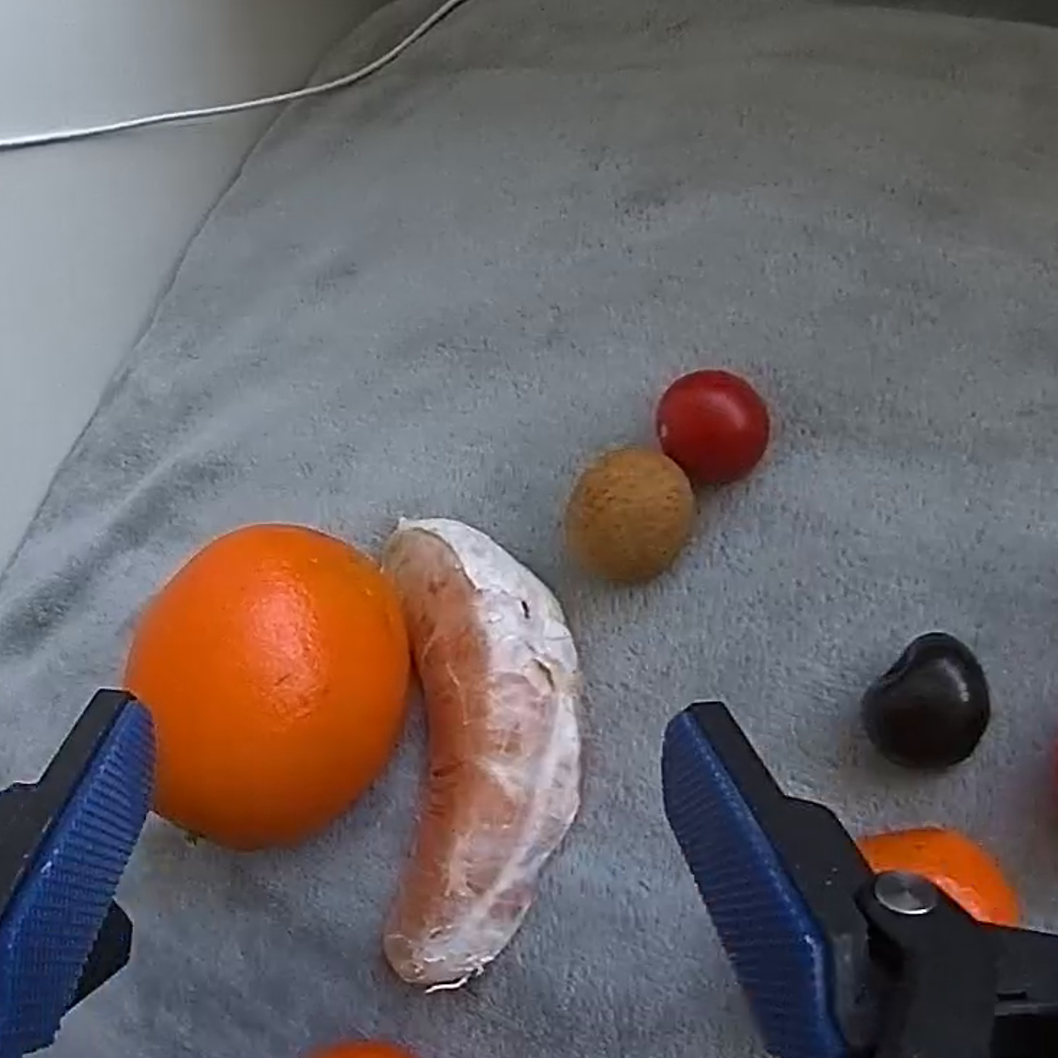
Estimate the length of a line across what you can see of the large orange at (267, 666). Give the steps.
Real size ~ 7.0 cm
Edge pixels: (237, 530), (306, 836)
Size in pixels = sqrt((306 - 237)**2 + (836 - 530)**2) = 314 px
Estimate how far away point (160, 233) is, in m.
0.343
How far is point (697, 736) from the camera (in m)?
0.100
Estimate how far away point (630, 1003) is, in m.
0.149
